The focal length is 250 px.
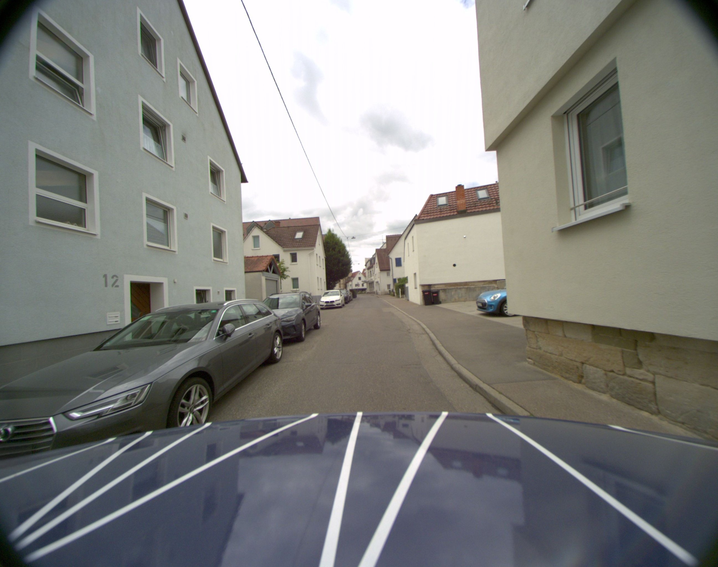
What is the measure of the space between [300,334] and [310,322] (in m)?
1.24

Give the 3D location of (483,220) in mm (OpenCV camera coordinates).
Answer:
(7715, -4106, 15841)

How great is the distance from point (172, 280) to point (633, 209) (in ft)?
33.2

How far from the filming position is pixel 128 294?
6686 millimetres

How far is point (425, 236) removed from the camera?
17018 millimetres

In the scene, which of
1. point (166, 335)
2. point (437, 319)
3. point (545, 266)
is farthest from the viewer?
point (437, 319)

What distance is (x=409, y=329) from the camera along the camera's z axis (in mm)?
9674

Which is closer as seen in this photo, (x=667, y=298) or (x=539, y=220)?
(x=667, y=298)

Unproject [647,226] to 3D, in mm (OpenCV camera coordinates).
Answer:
(2498, -525, 2196)

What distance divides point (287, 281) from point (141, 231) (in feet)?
59.7

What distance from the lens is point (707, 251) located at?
1841 mm

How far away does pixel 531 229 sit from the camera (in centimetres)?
365

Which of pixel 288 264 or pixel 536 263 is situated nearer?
pixel 536 263

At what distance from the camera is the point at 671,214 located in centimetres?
203

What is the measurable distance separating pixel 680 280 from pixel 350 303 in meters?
24.8

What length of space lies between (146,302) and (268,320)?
14.8 ft

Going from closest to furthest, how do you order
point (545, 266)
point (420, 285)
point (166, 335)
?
point (545, 266)
point (166, 335)
point (420, 285)

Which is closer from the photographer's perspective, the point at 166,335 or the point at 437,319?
the point at 166,335

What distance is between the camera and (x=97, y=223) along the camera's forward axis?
5781 millimetres

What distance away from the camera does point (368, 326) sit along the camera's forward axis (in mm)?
10756

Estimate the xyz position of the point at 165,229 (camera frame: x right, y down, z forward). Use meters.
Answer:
(-6.16, -1.78, 7.98)

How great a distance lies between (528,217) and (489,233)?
13.6 meters

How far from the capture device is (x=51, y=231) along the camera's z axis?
505 cm
